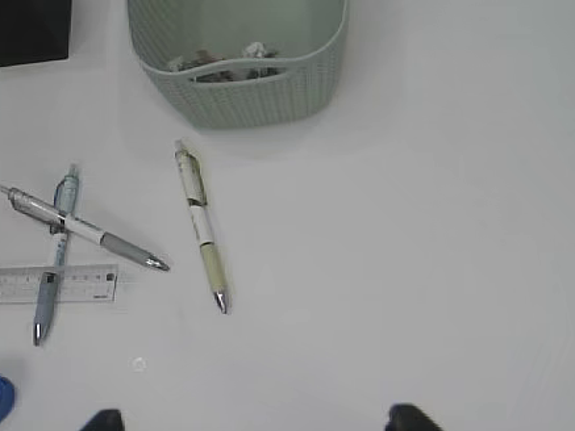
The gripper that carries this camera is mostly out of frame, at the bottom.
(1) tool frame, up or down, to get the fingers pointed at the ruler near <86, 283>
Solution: down
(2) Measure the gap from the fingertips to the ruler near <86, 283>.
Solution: 399 mm
